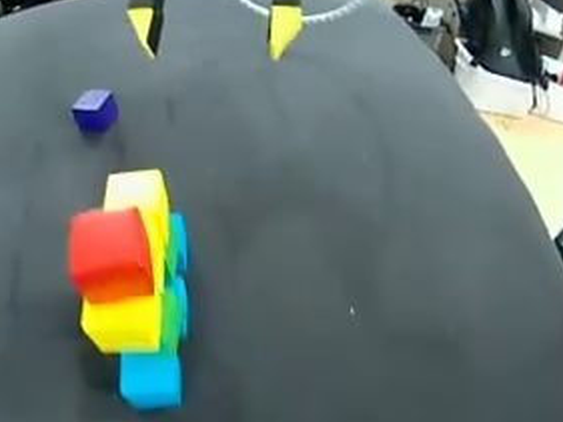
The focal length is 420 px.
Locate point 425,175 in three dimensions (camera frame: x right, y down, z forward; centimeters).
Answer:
(13.2, -3.7, 37.0)

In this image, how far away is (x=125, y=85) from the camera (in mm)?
430

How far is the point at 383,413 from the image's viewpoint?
23.6 centimetres

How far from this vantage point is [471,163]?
391 millimetres

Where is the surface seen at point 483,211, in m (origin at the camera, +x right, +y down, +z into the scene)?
(0.184, -0.009, 0.353)

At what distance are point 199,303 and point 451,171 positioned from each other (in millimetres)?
264

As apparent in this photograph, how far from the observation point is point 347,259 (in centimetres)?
30.5

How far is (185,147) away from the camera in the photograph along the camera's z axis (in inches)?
14.44

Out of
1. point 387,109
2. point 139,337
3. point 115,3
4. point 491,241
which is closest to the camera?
point 139,337

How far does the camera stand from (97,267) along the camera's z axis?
15.1cm

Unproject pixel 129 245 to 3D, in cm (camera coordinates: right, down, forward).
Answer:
(-6.0, 1.3, 15.8)

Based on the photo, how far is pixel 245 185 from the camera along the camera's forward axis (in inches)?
13.46

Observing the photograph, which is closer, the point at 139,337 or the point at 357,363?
the point at 139,337

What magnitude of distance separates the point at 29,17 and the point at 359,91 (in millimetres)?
563

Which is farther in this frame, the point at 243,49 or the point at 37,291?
the point at 243,49

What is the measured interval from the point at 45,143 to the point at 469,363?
41.6cm

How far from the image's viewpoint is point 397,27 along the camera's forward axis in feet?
1.85

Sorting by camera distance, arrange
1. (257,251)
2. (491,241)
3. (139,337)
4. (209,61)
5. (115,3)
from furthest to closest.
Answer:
1. (115,3)
2. (209,61)
3. (491,241)
4. (257,251)
5. (139,337)

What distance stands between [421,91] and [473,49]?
1.54 meters

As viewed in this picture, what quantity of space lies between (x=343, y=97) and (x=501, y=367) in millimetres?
293

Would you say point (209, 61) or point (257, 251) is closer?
point (257, 251)

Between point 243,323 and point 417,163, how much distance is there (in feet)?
0.73

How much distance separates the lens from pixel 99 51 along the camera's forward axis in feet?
1.59
